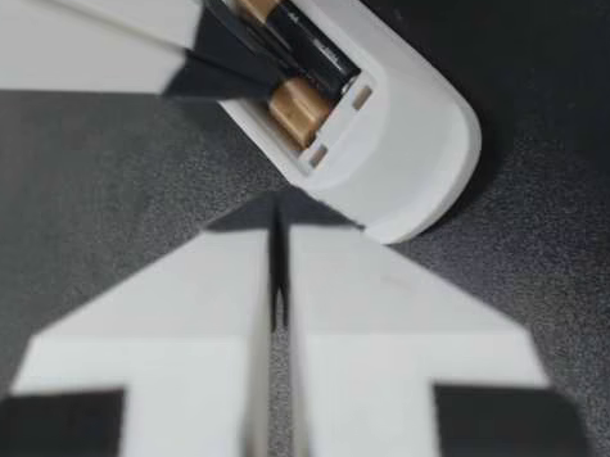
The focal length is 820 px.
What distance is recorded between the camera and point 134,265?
29.7cm

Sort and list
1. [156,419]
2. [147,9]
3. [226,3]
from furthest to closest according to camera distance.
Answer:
[226,3] → [147,9] → [156,419]

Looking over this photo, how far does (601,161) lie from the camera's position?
0.20 m

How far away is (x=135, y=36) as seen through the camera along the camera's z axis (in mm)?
175

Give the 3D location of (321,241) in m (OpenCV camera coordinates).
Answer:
(0.002, 0.002, 0.092)

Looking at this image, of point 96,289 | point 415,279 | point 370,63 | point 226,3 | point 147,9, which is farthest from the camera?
point 96,289

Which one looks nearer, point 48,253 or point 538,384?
point 538,384

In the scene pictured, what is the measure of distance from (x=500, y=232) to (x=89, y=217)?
0.16 m

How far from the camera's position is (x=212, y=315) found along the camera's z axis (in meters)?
0.07

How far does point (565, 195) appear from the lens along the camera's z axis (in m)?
0.21

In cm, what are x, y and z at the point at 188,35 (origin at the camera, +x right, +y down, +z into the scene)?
(-2.6, -4.3, 18.1)

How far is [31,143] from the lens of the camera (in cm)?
32.8

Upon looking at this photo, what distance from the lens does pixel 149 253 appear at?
29.2 centimetres

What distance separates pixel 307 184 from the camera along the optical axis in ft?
0.73

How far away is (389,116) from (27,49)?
0.09 m

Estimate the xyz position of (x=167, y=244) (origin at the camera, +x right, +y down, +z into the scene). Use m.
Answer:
(-0.048, 0.006, 0.286)

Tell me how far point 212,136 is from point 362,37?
0.08 m

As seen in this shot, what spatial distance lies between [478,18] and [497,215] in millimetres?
52

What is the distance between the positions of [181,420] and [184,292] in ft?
0.07

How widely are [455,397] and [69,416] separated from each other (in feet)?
0.10

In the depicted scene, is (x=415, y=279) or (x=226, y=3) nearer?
(x=415, y=279)

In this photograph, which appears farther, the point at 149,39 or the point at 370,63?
the point at 370,63

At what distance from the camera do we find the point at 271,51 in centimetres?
23.1
